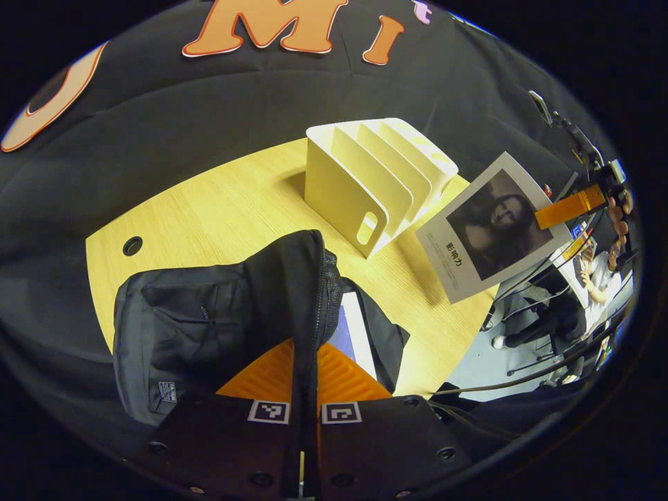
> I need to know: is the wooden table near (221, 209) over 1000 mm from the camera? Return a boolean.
False
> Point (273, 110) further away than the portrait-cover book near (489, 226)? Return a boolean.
True
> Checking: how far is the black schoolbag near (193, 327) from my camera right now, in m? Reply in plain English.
The black schoolbag near (193, 327) appears at a camera distance of 0.271 m.
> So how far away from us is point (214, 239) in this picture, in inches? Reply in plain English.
Point (214, 239) has a depth from the camera of 16.4 in.
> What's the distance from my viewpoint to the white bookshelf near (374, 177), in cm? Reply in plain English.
The range from the camera to the white bookshelf near (374, 177) is 40.4 cm.
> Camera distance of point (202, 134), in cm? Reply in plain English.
The camera sees point (202, 134) at a depth of 40.4 cm.
